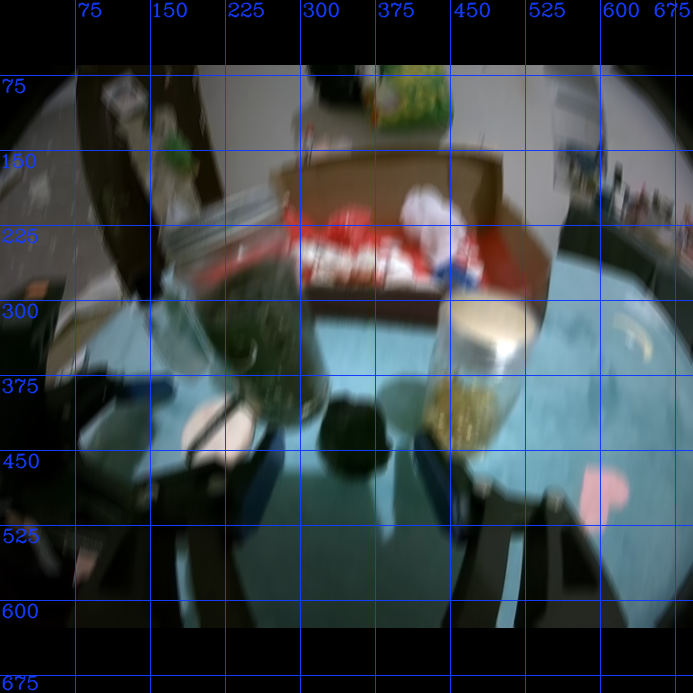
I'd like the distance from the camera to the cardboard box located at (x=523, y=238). Approx. 18.2 centimetres.
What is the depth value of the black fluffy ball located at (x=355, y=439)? Approx. 11.8 centimetres.
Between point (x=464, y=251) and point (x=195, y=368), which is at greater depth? Point (x=464, y=251).
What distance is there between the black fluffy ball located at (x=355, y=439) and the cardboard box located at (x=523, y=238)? Approx. 22.5 centimetres.
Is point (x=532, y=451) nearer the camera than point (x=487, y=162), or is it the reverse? Point (x=532, y=451).
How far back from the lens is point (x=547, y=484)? Approx. 10.2 centimetres.
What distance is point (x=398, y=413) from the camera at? Approx. 15.5 centimetres.
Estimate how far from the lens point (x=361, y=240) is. Approx. 34.7 centimetres.
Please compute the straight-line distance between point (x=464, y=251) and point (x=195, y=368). Approx. 34.4 centimetres.
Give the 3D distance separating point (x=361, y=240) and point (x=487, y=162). Approx. 22.9 centimetres.
